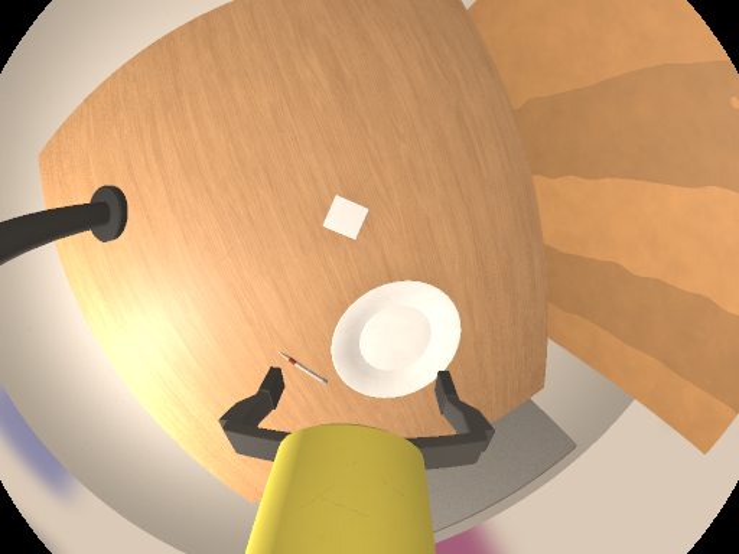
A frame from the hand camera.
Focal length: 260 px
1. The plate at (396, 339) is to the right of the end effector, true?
yes
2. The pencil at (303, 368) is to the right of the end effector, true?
no
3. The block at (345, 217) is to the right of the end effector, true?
no
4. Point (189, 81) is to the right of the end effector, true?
no
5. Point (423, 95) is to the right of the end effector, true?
yes
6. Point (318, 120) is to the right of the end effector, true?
no
